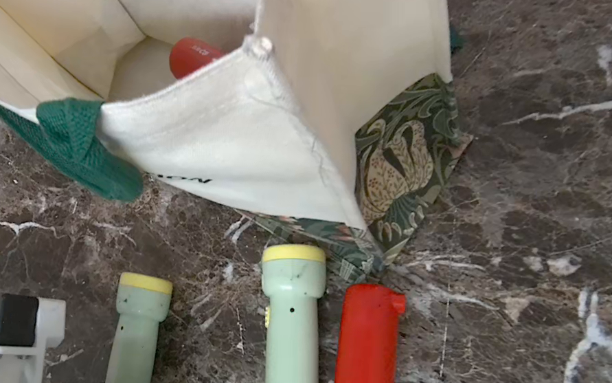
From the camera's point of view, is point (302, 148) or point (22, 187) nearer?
point (302, 148)

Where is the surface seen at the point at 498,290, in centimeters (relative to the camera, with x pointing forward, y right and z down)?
(33.8, 11.9, 6.3)

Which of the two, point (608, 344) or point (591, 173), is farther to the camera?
point (591, 173)

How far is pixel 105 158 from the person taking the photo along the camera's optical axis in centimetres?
18.4

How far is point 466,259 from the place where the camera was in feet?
1.146

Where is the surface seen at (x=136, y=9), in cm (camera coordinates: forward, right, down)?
(44.3, -16.4, -16.4)

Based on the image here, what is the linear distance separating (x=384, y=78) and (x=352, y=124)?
29 mm

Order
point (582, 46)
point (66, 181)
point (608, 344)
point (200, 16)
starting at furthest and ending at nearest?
1. point (66, 181)
2. point (200, 16)
3. point (582, 46)
4. point (608, 344)

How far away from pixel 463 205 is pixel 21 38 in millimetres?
356

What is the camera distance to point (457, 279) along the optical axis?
0.346 meters

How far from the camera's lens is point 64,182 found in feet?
1.504

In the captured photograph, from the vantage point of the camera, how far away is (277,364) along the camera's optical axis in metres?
0.314

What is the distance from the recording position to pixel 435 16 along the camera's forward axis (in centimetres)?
26.1

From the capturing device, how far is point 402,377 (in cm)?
32.9

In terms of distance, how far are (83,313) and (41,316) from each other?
0.493ft

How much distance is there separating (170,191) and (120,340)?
0.463ft

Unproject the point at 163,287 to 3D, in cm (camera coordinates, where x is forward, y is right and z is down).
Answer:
(36.2, -11.7, 7.3)

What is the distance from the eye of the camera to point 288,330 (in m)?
0.318

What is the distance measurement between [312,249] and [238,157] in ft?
0.415

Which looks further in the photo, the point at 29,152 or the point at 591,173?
the point at 29,152

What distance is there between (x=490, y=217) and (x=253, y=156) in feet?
0.654

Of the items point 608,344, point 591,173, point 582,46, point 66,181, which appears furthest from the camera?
point 66,181

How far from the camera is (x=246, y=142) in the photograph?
0.210 meters
